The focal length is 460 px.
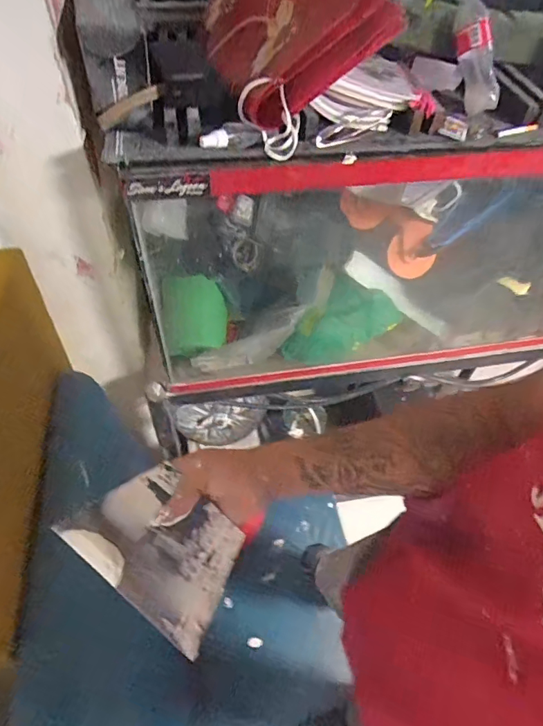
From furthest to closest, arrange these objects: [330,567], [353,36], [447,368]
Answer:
[447,368]
[330,567]
[353,36]

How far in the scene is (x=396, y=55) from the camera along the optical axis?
0.824 m

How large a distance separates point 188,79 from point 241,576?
44.05 inches

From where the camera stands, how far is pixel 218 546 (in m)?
0.390

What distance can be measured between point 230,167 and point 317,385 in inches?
23.85

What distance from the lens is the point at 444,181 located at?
2.552 ft

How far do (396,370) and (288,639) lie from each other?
2.431 feet

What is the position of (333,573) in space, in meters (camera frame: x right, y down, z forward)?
(0.105, 0.360, 0.788)

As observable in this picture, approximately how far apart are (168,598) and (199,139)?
615mm

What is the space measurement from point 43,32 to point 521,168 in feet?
2.462

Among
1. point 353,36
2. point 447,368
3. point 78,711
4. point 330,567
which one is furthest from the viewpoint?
point 447,368

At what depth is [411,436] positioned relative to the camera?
16.26 inches

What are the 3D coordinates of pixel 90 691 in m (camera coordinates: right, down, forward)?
(-0.385, 0.699, 0.976)

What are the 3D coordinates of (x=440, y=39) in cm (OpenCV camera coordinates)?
(30.1, -57.4, 83.6)

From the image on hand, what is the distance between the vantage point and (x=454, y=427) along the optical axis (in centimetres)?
40.4

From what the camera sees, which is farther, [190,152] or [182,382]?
[182,382]

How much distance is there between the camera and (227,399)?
1147mm

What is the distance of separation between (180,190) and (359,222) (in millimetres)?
397

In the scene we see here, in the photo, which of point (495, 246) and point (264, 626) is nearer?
point (495, 246)

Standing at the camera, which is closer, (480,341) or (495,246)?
(495,246)

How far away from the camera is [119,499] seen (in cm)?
37.6

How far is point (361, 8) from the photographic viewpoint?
71.5cm

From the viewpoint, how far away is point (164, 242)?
2.734 ft
